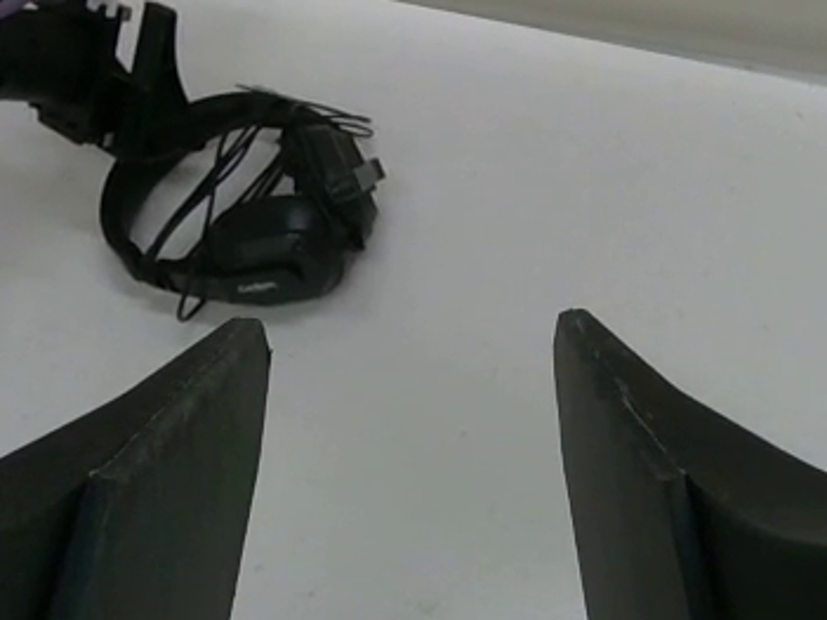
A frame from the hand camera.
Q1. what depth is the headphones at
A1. Around 553 millimetres.

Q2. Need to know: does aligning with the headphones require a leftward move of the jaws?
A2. Yes

